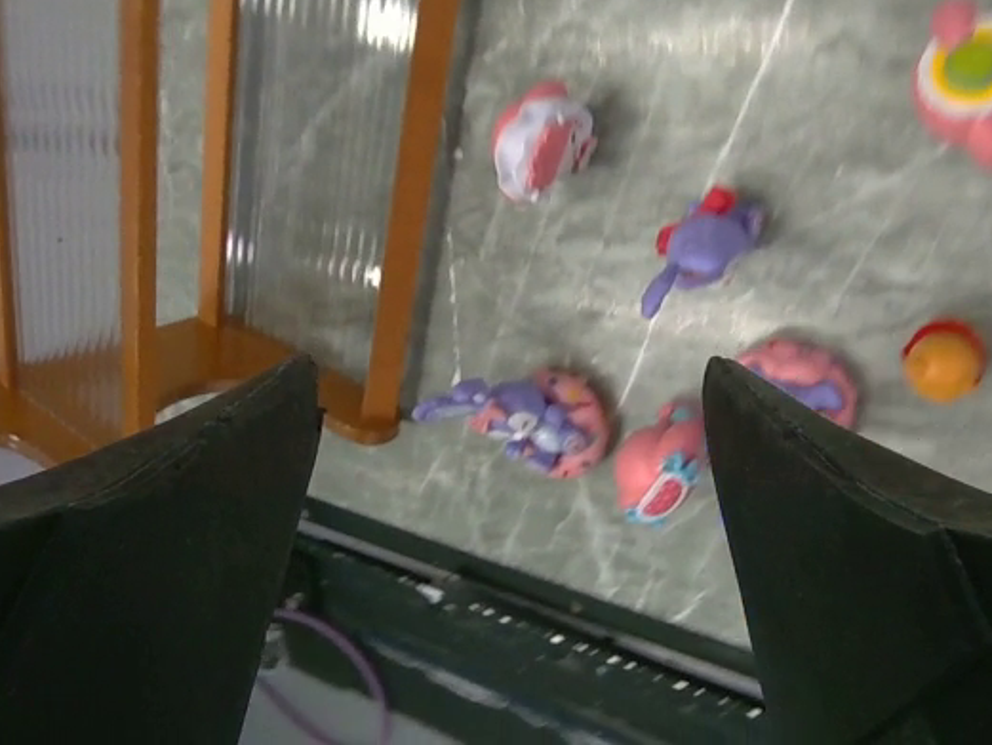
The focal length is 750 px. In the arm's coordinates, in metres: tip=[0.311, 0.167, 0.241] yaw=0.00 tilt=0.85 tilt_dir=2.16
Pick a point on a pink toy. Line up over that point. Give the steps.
Pink toy: at (981, 73)
Going straight down, the gripper lands at: (797, 239)
Offset right in the image ≈ 0.068 m
Offset up in the image ≈ 0.066 m
Image right, in the arm's axes = (cos(yaw), sin(yaw)) = (cos(0.00), sin(0.00)) = (1.000, 0.000)
Image up, in the arm's axes = (-sin(yaw), cos(yaw)) = (0.000, 1.000)
Move = offset right · image right + offset up · image up = 0.068 · (1.000, 0.000) + 0.066 · (0.000, 1.000) = (0.068, 0.066) m
Target = tip + move = (0.311, 0.167) + (0.068, 0.066) = (0.379, 0.233) m
Length of the move = √(0.068² + 0.066²) = 0.095 m
Already lined up (within 0.02 m)? 0.095 ≥ 0.02, so no
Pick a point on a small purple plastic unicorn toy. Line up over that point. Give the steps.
Small purple plastic unicorn toy: at (718, 231)
Going straight down, the gripper lands at: (797, 239)
Offset right in the image ≈ -0.022 m
Offset up in the image ≈ 0.007 m
Image right, in the arm's axes = (cos(yaw), sin(yaw)) = (cos(0.00), sin(0.00)) = (1.000, 0.000)
Image up, in the arm's axes = (-sin(yaw), cos(yaw)) = (0.000, 1.000)
Move = offset right · image right + offset up · image up = -0.022 · (1.000, 0.000) + 0.007 · (0.000, 1.000) = (-0.022, 0.007) m
Target = tip + move = (0.311, 0.167) + (-0.022, 0.007) = (0.289, 0.174) m
Length of the move = √((-0.022)² + 0.007²) = 0.023 m
Already lined up (within 0.02 m)? 0.023 ≥ 0.02, so no
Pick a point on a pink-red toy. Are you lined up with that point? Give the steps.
Pink-red toy: at (798, 368)
Going straight down, the gripper lands at: (797, 239)
Offset right in the image ≈ 0.009 m
Offset up in the image ≈ -0.053 m
Image right, in the arm's axes = (cos(yaw), sin(yaw)) = (cos(0.00), sin(0.00)) = (1.000, 0.000)
Image up, in the arm's axes = (-sin(yaw), cos(yaw)) = (0.000, 1.000)
Move = offset right · image right + offset up · image up = 0.009 · (1.000, 0.000) + (-0.053) · (0.000, 1.000) = (0.009, -0.053) m
Target = tip + move = (0.311, 0.167) + (0.009, -0.053) = (0.320, 0.114) m
Length of the move = √(0.009² + (-0.053)²) = 0.054 m
Lined up (within 0.02 m)? 0.054 ≥ 0.02, so no
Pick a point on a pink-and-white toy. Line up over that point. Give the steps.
Pink-and-white toy: at (545, 140)
Going straight down, the gripper lands at: (797, 239)
Offset right in the image ≈ -0.097 m
Offset up in the image ≈ 0.044 m
Image right, in the arm's axes = (cos(yaw), sin(yaw)) = (cos(0.00), sin(0.00)) = (1.000, 0.000)
Image up, in the arm's axes = (-sin(yaw), cos(yaw)) = (0.000, 1.000)
Move = offset right · image right + offset up · image up = -0.097 · (1.000, 0.000) + 0.044 · (0.000, 1.000) = (-0.097, 0.044) m
Target = tip + move = (0.311, 0.167) + (-0.097, 0.044) = (0.214, 0.211) m
Length of the move = √((-0.097)² + 0.044²) = 0.107 m
Already lined up (within 0.02 m)? 0.107 ≥ 0.02, so no
